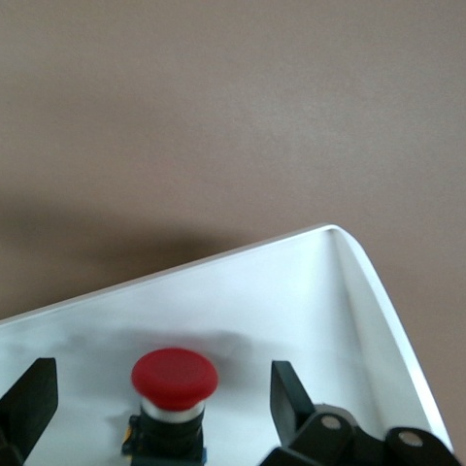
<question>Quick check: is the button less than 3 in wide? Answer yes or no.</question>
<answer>Yes.</answer>
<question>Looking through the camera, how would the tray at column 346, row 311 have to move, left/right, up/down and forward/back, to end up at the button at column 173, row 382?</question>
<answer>3.4 in left, 1.1 in down and 0.7 in back.</answer>
